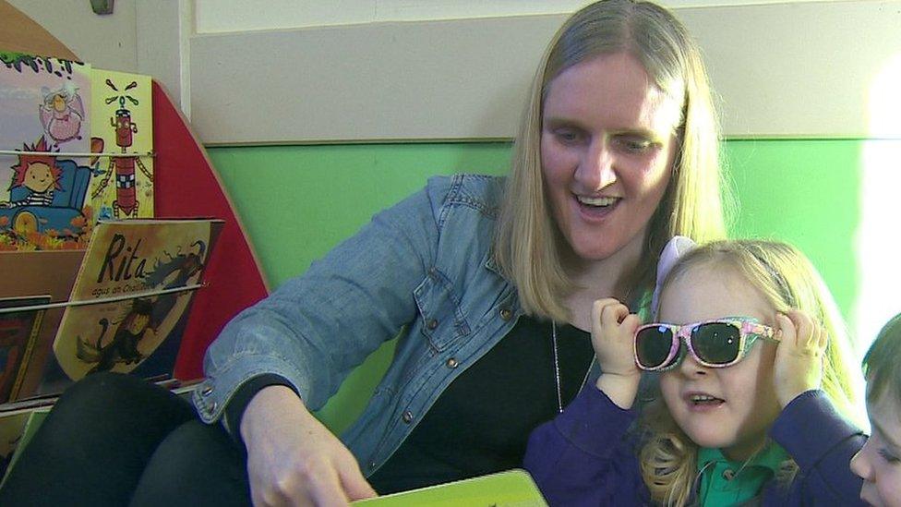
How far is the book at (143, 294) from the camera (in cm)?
108.1
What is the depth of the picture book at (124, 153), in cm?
121.8
